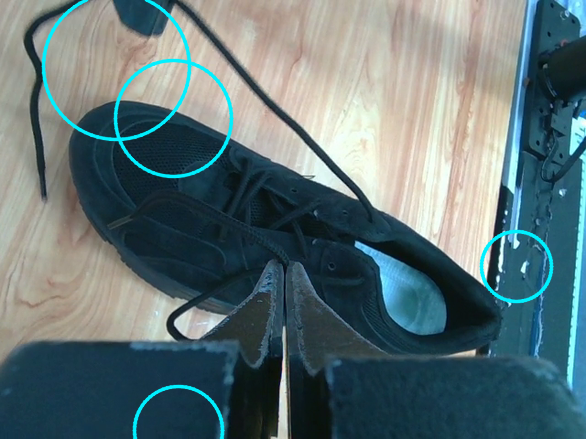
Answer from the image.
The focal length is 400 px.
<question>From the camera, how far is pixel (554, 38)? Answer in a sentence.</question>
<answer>Pixel (554, 38) lies at roughly 46.9 cm from the camera.</answer>
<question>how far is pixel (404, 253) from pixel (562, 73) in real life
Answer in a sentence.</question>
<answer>The 3D distance between pixel (562, 73) and pixel (404, 253) comes to 33.1 cm.</answer>
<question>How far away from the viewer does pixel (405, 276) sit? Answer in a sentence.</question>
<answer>The distance between the camera and pixel (405, 276) comes out to 28.7 cm.</answer>
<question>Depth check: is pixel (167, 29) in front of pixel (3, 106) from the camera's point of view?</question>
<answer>No</answer>
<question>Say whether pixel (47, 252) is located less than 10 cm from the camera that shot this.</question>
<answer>No</answer>
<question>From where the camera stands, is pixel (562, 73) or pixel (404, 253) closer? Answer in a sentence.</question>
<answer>Of pixel (404, 253) and pixel (562, 73), the one nearer the lens is pixel (404, 253).</answer>
